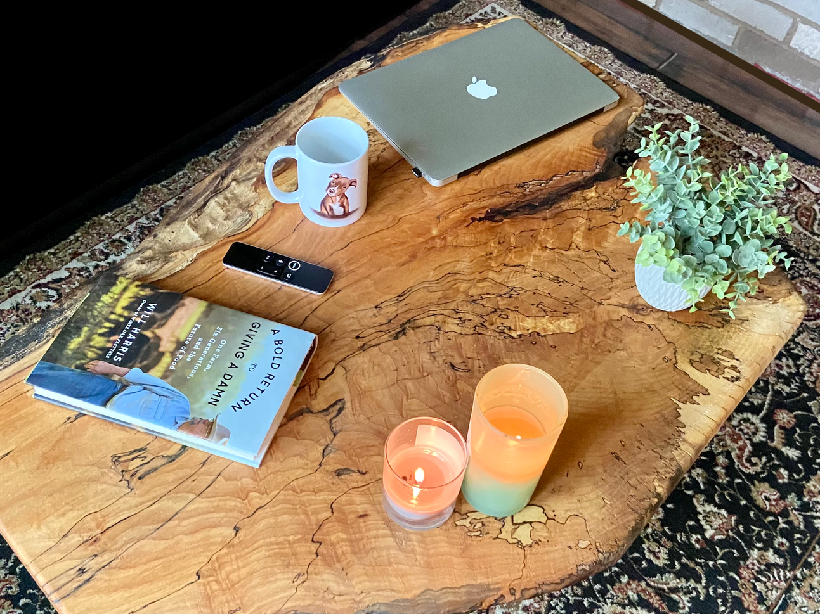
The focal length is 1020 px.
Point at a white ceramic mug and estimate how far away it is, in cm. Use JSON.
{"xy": [327, 172], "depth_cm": 108.2}
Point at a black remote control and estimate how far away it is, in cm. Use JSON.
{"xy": [278, 267], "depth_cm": 111.5}
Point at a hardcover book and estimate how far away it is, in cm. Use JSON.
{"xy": [175, 368], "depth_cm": 101.4}
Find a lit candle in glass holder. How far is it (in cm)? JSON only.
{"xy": [512, 436], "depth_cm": 90.2}
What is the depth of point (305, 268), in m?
1.114
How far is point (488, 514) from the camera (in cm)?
97.5
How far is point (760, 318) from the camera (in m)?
1.101
